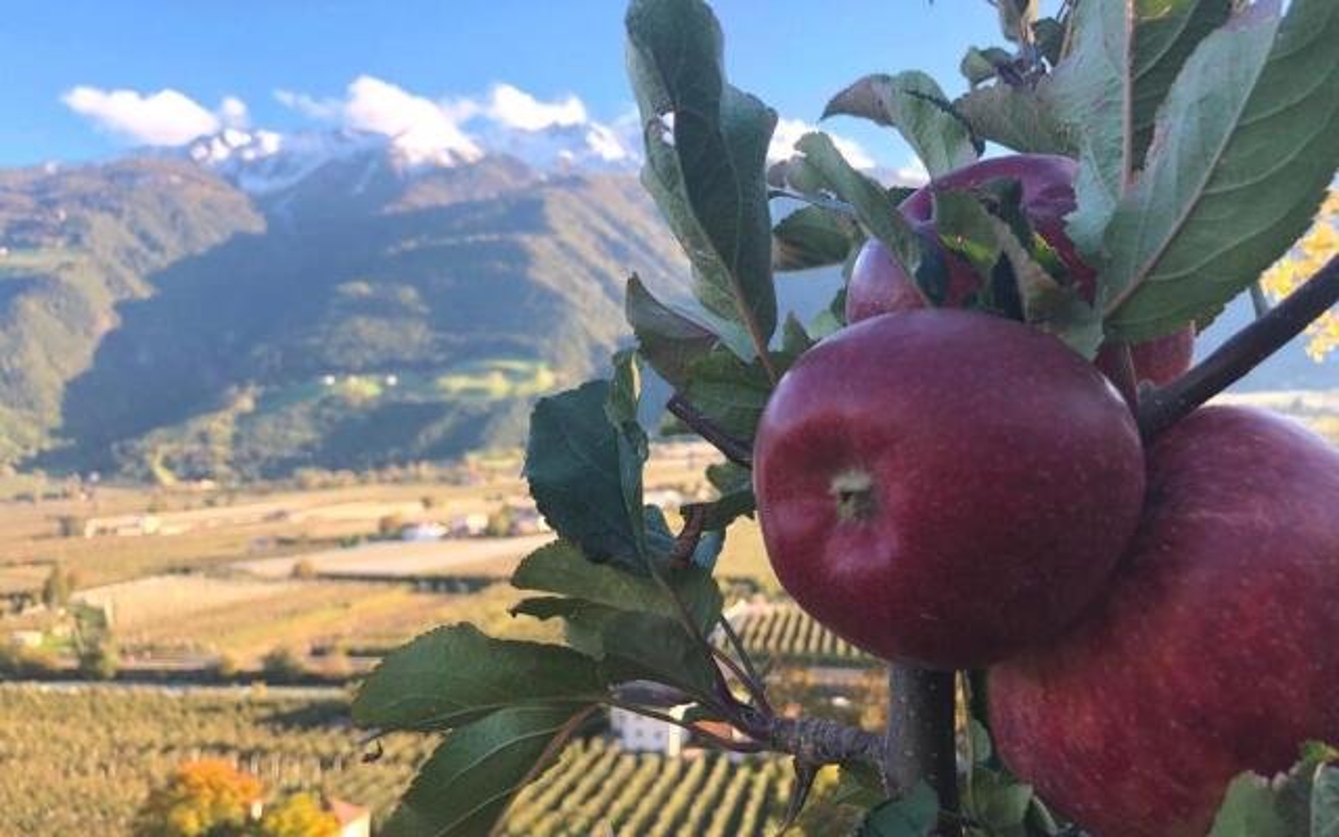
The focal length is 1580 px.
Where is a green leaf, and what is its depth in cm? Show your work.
Pixel: (469, 681)
Edges: (358, 693), (595, 666)
Size in pixels = √((595 − 358)² + (693 − 666)²) = 239 px
True size ≈ 6.0 cm
Depth = focal length × true size / size in pixels = 1580 × 6.0 / 239 = 39.7 cm
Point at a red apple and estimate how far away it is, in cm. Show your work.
Pixel: (946, 486)
Edges: (754, 478), (1143, 490)
Size in pixels = √((1143 − 754)² + (490 − 478)²) = 389 px
True size ≈ 7.8 cm
Depth = focal length × true size / size in pixels = 1580 × 7.8 / 389 = 31.7 cm
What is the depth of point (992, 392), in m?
0.31
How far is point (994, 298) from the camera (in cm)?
34.0
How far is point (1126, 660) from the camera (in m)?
0.32
